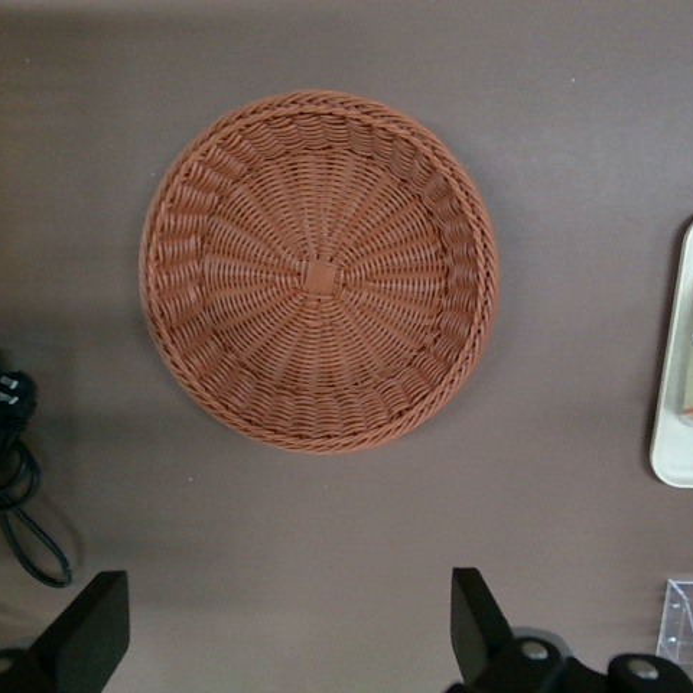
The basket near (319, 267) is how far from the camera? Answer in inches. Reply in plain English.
The camera sees the basket near (319, 267) at a depth of 19.4 inches.
